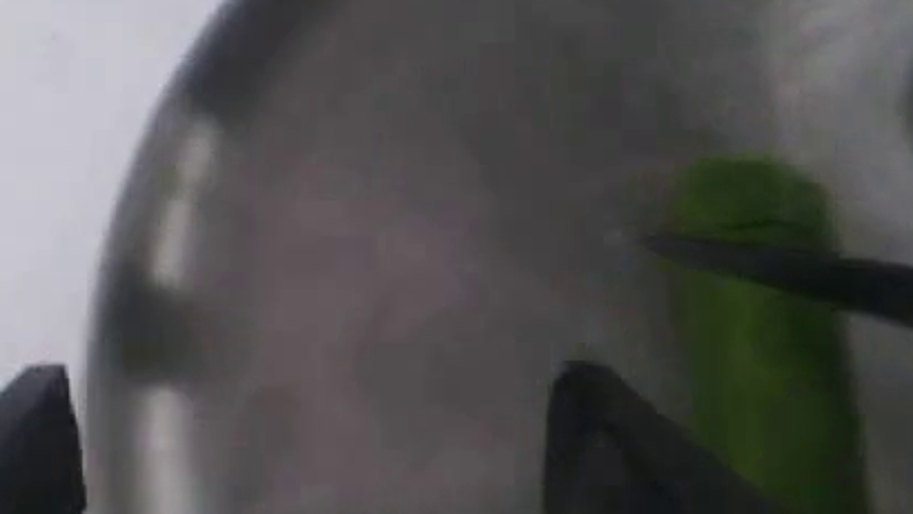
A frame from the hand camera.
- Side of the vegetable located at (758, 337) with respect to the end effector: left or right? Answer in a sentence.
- To bring the tool in line with the vegetable located at (758, 337), nudge it right.
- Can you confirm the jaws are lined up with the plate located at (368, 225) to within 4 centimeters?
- Yes.
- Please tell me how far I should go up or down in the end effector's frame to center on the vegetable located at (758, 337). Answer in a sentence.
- For the arm to point straight at the vegetable located at (758, 337), its up/down shift in the gripper's frame is 2.3 centimeters down.
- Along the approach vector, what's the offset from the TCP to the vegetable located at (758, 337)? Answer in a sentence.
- For the fingertips to be even with the vegetable located at (758, 337), the arm must advance 6.3 centimeters.
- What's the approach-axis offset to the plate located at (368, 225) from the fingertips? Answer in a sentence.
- The approach depth from the fingertips to the plate located at (368, 225) is about 8.7 centimeters.
